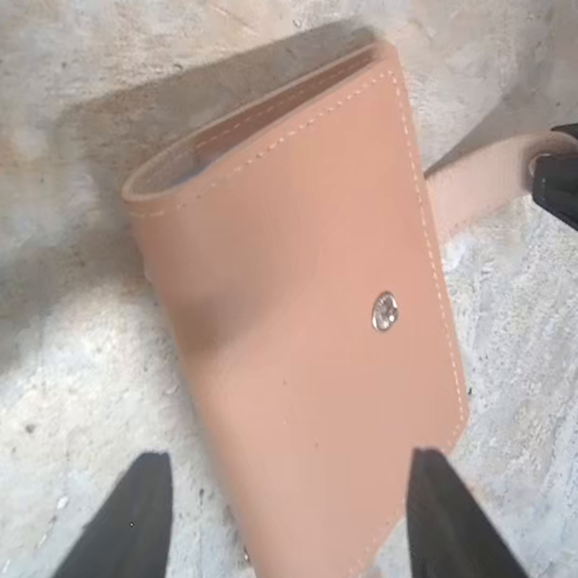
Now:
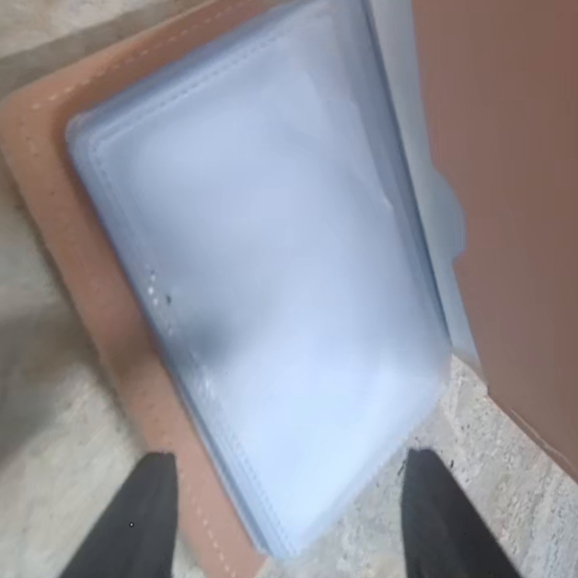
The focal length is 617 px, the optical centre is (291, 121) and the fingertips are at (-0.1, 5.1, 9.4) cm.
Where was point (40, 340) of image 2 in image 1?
[69, 294]
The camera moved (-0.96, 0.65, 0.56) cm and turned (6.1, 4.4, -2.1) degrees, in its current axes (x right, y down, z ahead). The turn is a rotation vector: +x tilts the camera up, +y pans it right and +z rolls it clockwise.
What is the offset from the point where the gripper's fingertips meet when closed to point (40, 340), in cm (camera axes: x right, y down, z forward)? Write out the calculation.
Same point in image 1: (69, 294)
Lens distortion: small
With the camera's turn undone = (69, 294) rotated by (-6.1, -4.4, 2.1) degrees = (-4, 364)
Disparity in x = -4 - 40 = -44 px
Pixels from centre = -4 - 291 = -295 px
Depth = (focal length × move right - pixels from centre × move ahead) / disparity = (617 × (-0.96) - (-295) × 0.56) / (-44) = (-592.32 - (-165.2)) / (-44) = -427.12 / (-44) = 9.7 cm
Right of the camera ≈ -3.9 cm
Down from the camera ≈ 3.2 cm
From the fingertips = (right, down, depth) - fingertips = (-3.9, 3.2, 9.7) - (-0.1, 5.1, 9.4) = (-3.8, -1.9, 0.3) cm
If I closed now, would that point be between the fingertips? maybe
